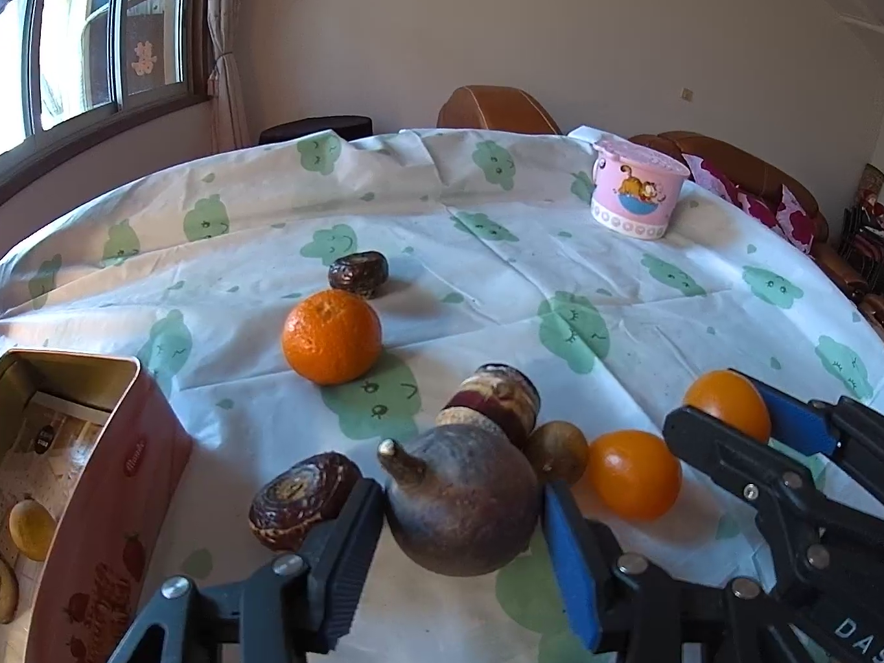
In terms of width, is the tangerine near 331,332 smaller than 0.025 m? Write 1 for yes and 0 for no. 0
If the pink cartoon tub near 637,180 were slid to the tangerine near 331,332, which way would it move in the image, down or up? down
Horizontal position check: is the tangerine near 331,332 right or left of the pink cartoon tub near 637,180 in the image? left
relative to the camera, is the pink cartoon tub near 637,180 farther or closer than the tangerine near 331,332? farther
